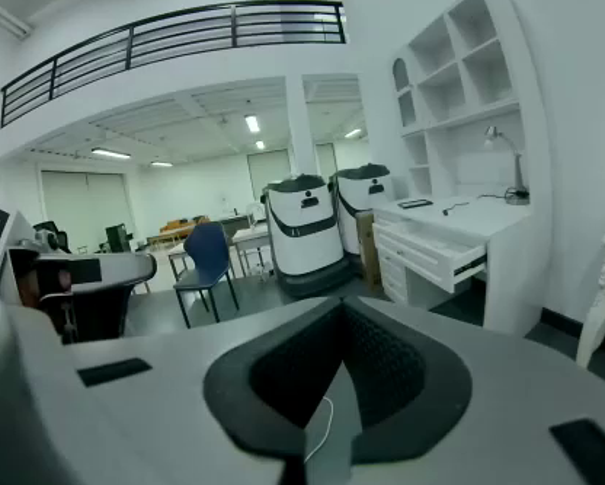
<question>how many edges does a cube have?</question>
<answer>twelve edges</answer>
<question>hey which is further back, the spot at pixel [387, 153] or the spot at pixel [471, 93]</question>
<answer>The spot at pixel [387, 153]</answer>
<question>Estimate how far the spot at pixel [381, 125] lies from the open drawer near [457, 257] in the physical scene.</question>
<answer>1.99 meters</answer>
<question>Give the depth of the spot at pixel [166, 56] relative to the camera.</question>
<answer>2.06 meters</answer>
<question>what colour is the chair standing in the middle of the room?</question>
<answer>dark blue</answer>
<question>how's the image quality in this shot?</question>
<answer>it's a bit soft and low-res, with strong wide-angle distortion and a slight greenish tint.</answer>
<question>Depth reading at the open drawer near [457, 257]?</question>
<answer>0.63 meters</answer>
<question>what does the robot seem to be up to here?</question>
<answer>it seems to be working near a white desk, maybe to open or close its drawer.</answer>
